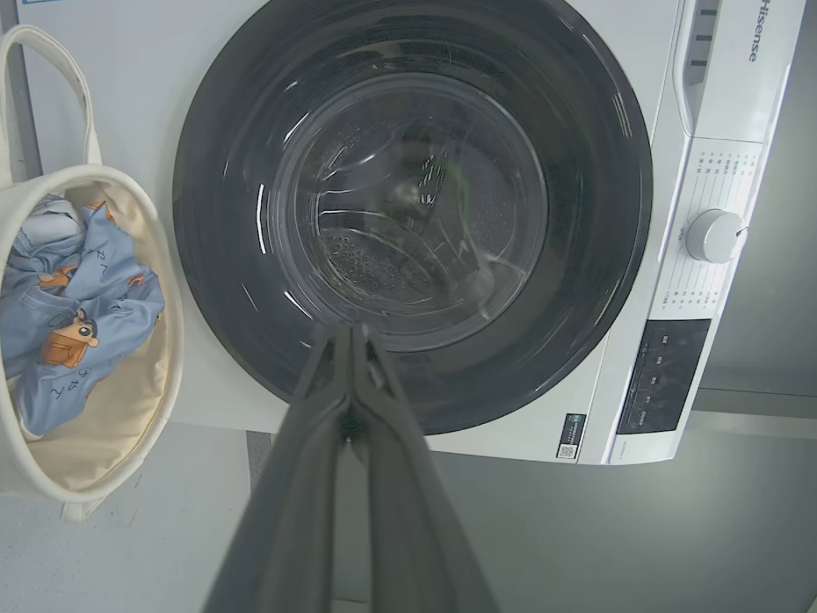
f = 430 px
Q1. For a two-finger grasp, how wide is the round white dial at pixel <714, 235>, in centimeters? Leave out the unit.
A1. 5.3

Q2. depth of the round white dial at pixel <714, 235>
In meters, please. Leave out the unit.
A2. 0.437

